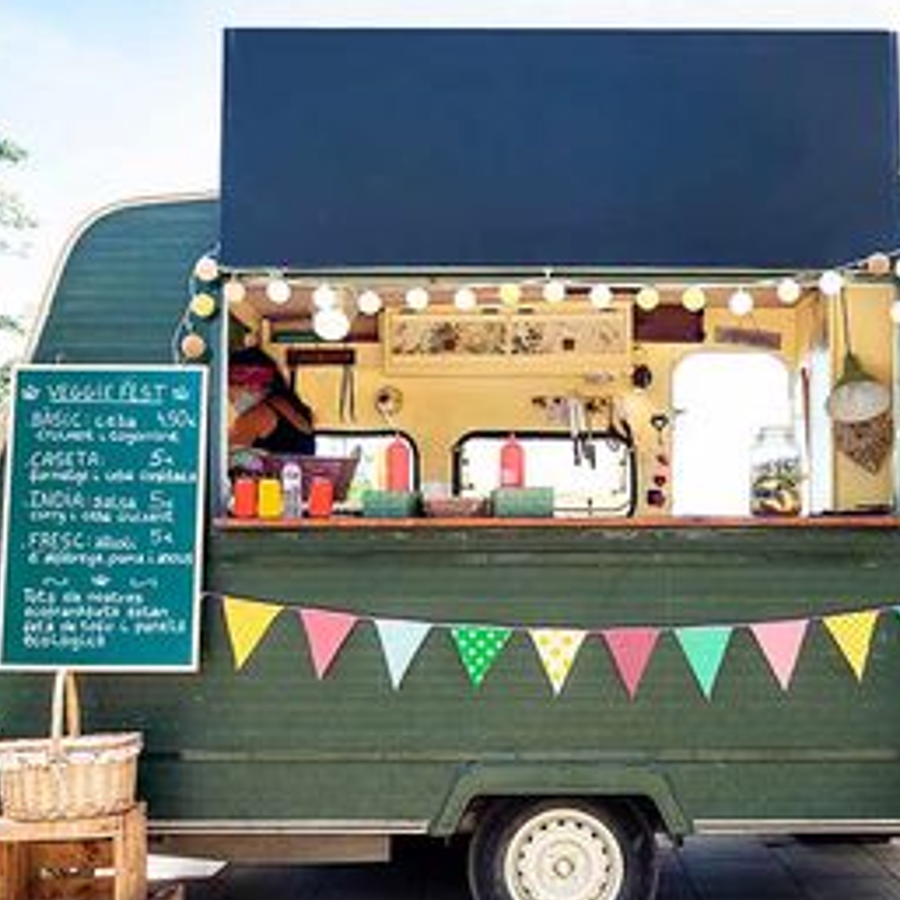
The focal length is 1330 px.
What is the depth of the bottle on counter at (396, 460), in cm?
748.0
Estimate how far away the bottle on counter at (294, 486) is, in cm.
543.0
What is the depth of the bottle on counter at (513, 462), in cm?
699.6
